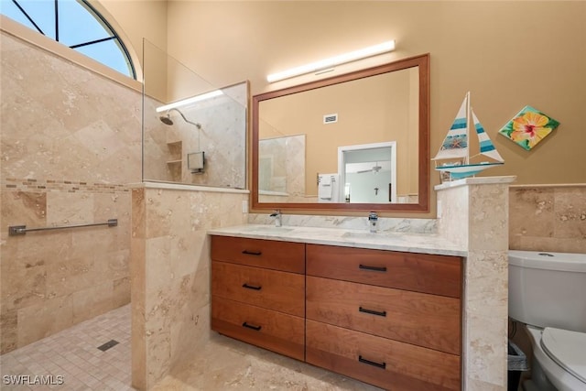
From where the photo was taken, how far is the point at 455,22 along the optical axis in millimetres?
1398

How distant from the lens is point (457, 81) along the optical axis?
139 centimetres

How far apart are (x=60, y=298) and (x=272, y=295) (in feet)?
5.79

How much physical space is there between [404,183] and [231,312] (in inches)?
60.6

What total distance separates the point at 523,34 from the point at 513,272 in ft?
4.59

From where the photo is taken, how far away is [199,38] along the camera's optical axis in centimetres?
235

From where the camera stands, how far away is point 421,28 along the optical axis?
58.0 inches

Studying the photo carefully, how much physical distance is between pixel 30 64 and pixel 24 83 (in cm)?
16

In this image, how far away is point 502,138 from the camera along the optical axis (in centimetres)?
130

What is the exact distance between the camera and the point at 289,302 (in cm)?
129

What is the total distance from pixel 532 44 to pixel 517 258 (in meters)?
1.26

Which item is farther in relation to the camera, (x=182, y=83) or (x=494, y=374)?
(x=182, y=83)

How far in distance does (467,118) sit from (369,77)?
739mm

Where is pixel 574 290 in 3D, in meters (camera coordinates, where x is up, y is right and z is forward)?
(-0.46, 1.35, 1.01)

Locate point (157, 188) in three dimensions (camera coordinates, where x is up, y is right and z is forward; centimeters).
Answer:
(4, -79, 123)

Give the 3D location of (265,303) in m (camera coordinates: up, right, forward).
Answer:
(-0.70, -0.18, 1.36)

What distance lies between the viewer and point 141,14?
2348 millimetres

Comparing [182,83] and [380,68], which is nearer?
[380,68]

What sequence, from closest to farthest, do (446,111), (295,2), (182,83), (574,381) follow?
(574,381), (446,111), (295,2), (182,83)

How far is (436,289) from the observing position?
3.20ft

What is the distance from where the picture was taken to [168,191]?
129 cm

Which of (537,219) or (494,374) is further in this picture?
(537,219)

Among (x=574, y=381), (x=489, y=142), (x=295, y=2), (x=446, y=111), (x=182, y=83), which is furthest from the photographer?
(x=182, y=83)
